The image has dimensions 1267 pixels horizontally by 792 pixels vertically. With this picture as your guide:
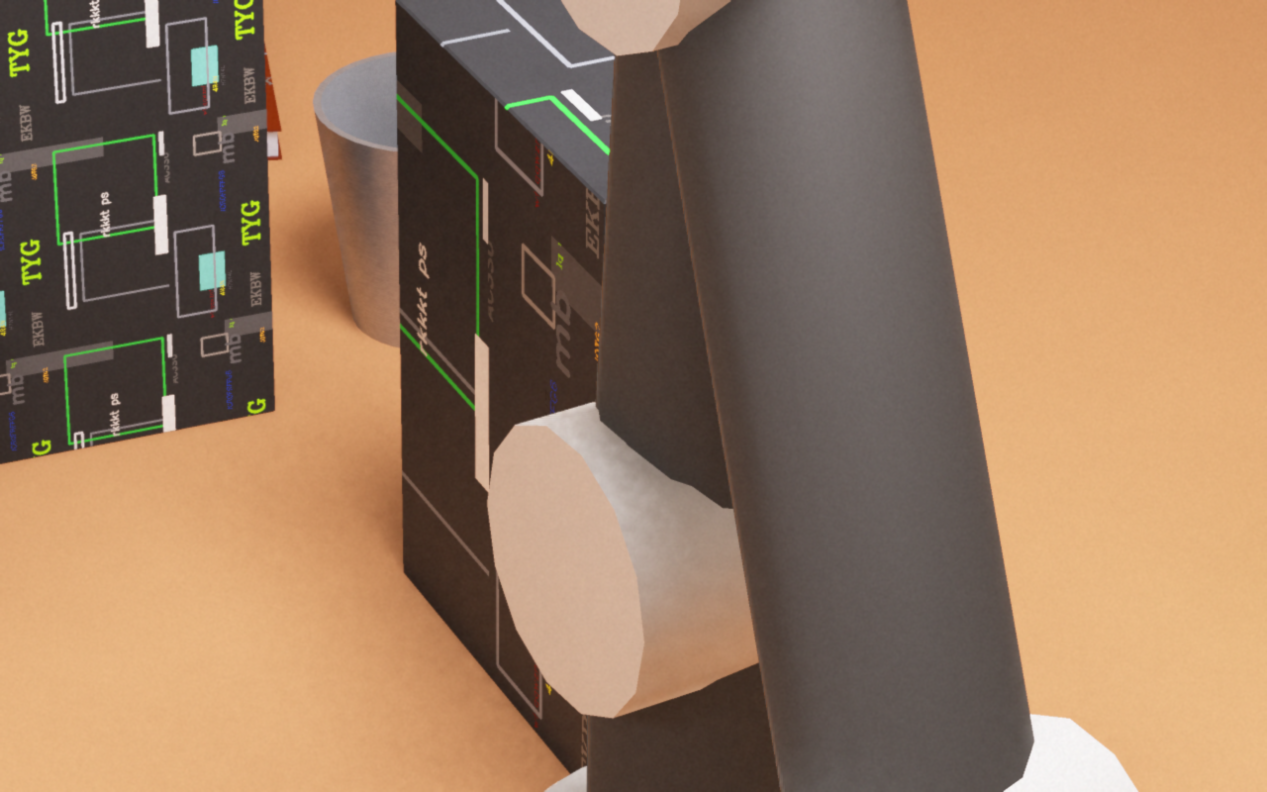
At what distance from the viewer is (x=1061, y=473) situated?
172.9cm

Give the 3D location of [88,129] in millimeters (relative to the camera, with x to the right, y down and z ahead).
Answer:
(-192, -94, 1674)

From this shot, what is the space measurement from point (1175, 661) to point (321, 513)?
1.020 ft

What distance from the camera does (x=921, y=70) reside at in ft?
6.62

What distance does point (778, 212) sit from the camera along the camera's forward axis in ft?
4.08

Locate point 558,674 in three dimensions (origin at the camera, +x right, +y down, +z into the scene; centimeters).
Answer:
(-2.2, 8.3, 140.5)

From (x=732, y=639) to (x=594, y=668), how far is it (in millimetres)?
43

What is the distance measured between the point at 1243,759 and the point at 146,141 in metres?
0.45

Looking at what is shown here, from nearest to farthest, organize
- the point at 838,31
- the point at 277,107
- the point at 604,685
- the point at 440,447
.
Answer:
the point at 838,31 → the point at 604,685 → the point at 440,447 → the point at 277,107

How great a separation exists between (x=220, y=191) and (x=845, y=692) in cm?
53.7

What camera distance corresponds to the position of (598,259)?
4.734 feet

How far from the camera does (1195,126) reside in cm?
197.6

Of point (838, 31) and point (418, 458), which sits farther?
point (418, 458)

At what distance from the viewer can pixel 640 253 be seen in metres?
1.32

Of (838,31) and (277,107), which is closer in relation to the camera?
(838,31)

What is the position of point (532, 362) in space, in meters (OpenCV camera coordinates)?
(-0.032, -0.011, 1.510)

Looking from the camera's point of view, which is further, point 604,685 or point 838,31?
point 604,685

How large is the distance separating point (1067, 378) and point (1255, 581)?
153 millimetres

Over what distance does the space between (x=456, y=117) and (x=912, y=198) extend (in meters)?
0.30

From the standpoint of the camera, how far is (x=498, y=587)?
1.58 metres

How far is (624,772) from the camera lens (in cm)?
141.9

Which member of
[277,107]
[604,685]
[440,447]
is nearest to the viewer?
[604,685]

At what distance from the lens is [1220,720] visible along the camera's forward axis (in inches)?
62.60
